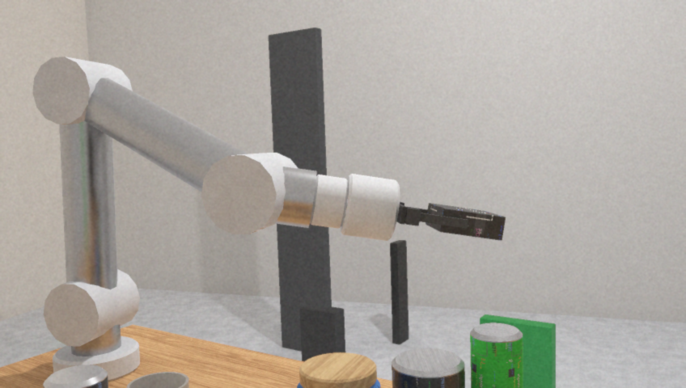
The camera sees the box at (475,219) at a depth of 72.1cm.
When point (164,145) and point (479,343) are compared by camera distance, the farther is point (164,145).
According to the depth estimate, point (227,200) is 69.3cm from the camera.
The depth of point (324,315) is 197.2cm.
